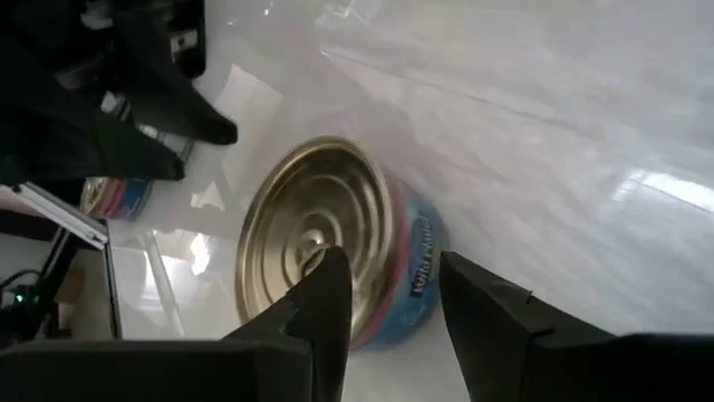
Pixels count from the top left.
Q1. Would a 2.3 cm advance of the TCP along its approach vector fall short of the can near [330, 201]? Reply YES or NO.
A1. YES

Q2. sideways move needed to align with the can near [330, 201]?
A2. left: 2.3 cm

